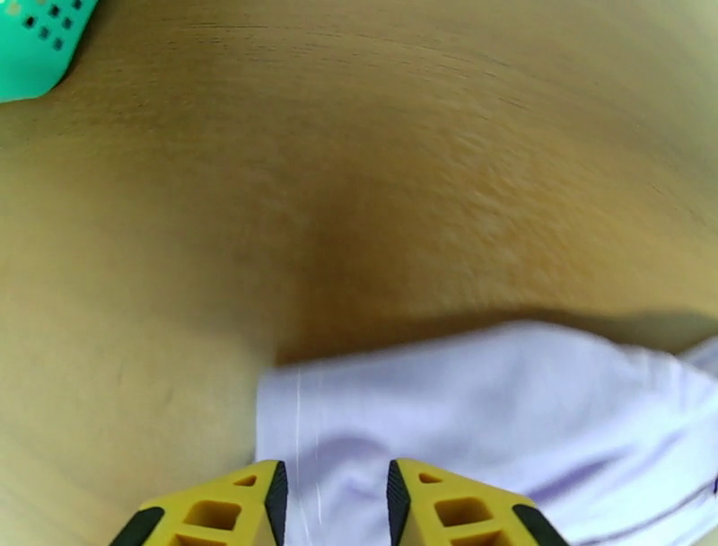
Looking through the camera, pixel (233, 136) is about 119 millimetres away.
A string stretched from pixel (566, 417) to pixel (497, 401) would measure 36 millimetres.
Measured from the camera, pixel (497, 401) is 131 millimetres away.
